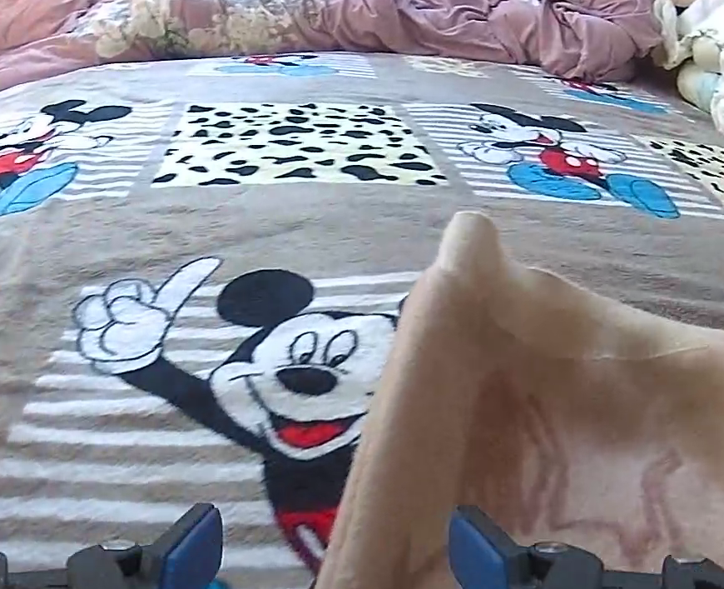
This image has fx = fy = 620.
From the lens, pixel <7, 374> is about 294 mm away.
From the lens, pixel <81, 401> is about 282 mm away.
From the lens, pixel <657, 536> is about 223 mm away.
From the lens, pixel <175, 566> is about 93 mm away.
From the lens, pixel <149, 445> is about 261 mm away.
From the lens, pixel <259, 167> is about 572 mm away.
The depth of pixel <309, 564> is 213 mm.
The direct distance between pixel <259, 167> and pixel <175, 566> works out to 511 mm.
